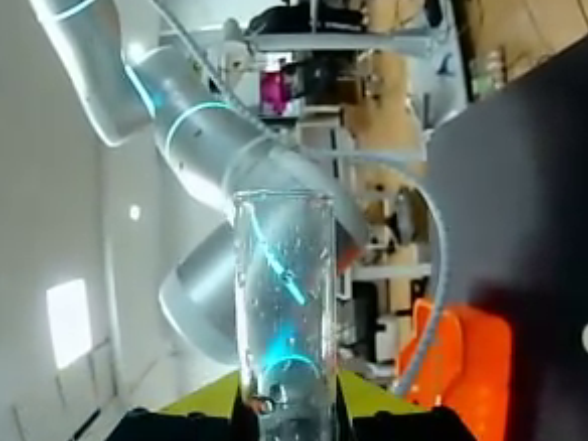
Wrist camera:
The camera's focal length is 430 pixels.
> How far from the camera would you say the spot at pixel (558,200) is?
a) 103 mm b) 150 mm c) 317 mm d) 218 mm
c)
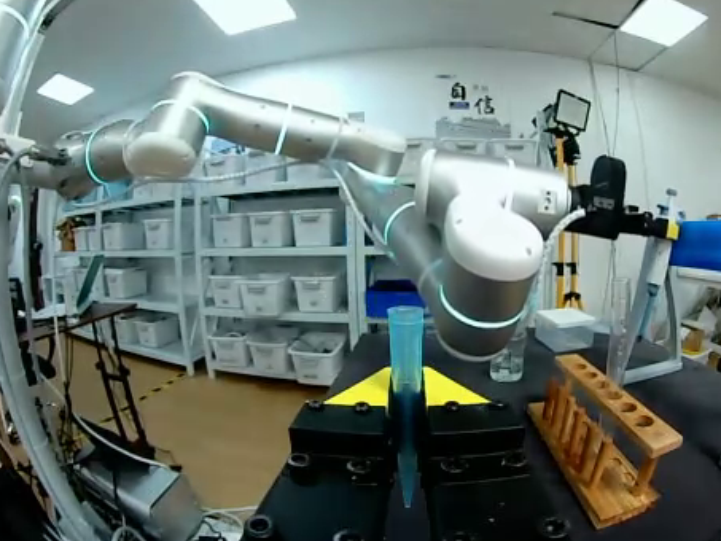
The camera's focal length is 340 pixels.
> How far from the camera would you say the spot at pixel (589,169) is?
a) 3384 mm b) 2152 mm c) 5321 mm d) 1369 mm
b)
